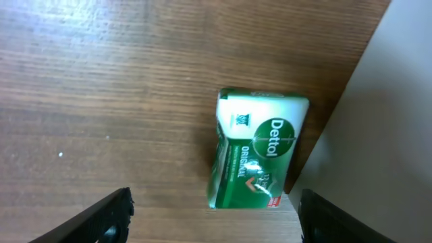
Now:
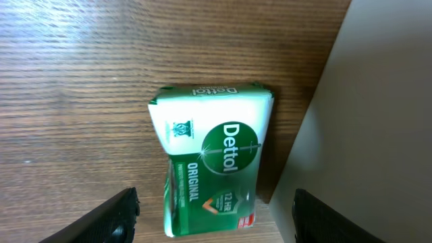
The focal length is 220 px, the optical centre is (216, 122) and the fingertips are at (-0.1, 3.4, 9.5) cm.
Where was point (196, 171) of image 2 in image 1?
[247, 153]
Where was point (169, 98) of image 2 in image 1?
[236, 95]
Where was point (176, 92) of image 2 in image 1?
[239, 92]
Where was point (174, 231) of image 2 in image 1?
[217, 204]
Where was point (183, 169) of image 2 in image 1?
[238, 150]
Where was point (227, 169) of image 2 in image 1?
[269, 154]
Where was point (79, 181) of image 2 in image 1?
[142, 157]
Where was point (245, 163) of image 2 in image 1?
[283, 151]
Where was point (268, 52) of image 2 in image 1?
[304, 69]
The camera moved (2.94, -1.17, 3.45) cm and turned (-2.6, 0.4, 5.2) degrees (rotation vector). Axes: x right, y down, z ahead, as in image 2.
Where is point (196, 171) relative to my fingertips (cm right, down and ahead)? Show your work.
Same point in image 1: (247, 153)
Lens distortion: small
Corrected for the turn = (247, 153) rotated by (2.6, -0.4, -5.2) degrees = (247, 140)
Disparity in x = 247 − 196 = 51 px
Pixels from centre = 247 − 216 = 31 px
Depth = (focal length × move right − pixels from centre × move ahead) ÷ disparity = (220 × 2.94 − 31 × 3.45) ÷ 51 = (646.8 − 106.95) ÷ 51 = 539.85 ÷ 51 = 10.6 cm
Right of the camera = (x − centre x) × depth ÷ focal length = (196 − 216) × 10.6 ÷ 220 = -1.0 cm
Down from the camera = (y − centre y) × depth ÷ focal length = (171 − 122) × 10.6 ÷ 220 = 2.4 cm
Offset = (right, down, depth) − fingertips = (-1.0, 2.4, 10.6) − (-0.1, 3.4, 9.5) = (-0.9, -1.0, 1.1) cm
Is that point where the fingertips would close? maybe
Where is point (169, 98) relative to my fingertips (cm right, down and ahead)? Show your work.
Same point in image 1: (236, 95)
Lens distortion: small
Corrected for the turn = (236, 95) rotated by (2.6, -0.4, -5.2) degrees = (232, 83)
Disparity in x = 232 − 169 = 63 px
Pixels from centre = 232 − 216 = 16 px
Depth = (focal length × move right − pixels from centre × move ahead) ÷ disparity = (220 × 2.94 − 16 × 3.45) ÷ 63 = (646.8 − 55.2) ÷ 63 = 591.6 ÷ 63 = 9.4 cm
Right of the camera = (x − centre x) × depth ÷ focal length = (169 − 216) × 9.4 ÷ 220 = -2.0 cm
Down from the camera = (y − centre y) × depth ÷ focal length = (98 − 122) × 9.4 ÷ 220 = -1.0 cm
Offset = (right, down, depth) − fingertips = (-2.0, -1.0, 9.4) − (-0.1, 3.4, 9.5) = (-1.9, -4.4, -0.1) cm
Is that point where the fingertips would close? no
